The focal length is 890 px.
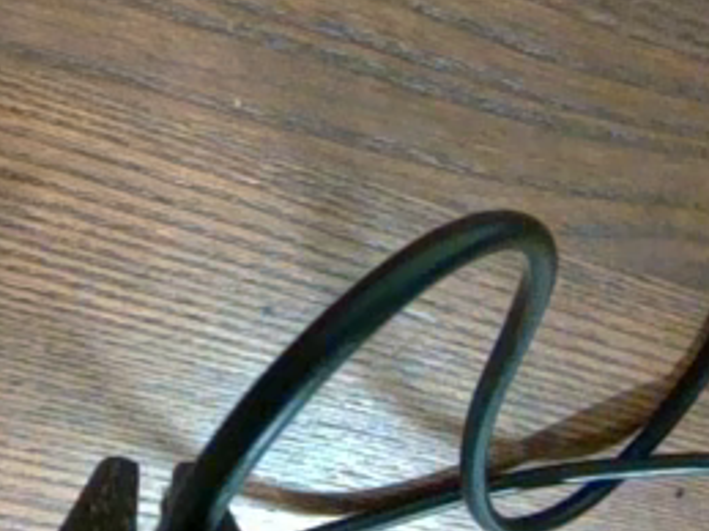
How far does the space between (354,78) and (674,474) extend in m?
0.10

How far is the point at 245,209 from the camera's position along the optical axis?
0.422 ft

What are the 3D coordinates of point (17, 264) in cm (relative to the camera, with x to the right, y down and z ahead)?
(-4.6, 0.0, 11.7)

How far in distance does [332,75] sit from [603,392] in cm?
7.9

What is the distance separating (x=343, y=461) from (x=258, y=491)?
1.5cm

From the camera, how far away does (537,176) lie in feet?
0.49

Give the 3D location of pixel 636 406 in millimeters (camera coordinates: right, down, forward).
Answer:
(49, 25, 174)

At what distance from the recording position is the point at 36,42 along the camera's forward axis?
0.356 feet

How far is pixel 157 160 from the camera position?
0.12 metres

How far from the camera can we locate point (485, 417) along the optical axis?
0.516ft

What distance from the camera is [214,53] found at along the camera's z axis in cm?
12.0

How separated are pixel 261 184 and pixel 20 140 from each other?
0.04 meters

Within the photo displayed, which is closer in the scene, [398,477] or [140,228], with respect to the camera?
[140,228]

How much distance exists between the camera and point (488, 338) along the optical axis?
0.508 ft

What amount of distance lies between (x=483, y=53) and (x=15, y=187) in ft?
0.24

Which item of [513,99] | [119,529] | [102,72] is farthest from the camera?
[513,99]

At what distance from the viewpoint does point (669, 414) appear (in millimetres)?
177

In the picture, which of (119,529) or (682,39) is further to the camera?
(682,39)

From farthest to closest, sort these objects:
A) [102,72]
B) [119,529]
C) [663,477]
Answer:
[663,477] > [102,72] > [119,529]

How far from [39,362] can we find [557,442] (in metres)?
0.09

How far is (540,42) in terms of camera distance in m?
0.14

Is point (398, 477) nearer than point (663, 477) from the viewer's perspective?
Yes

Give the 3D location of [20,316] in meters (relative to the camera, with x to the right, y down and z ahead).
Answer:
(-0.047, 0.007, 0.119)
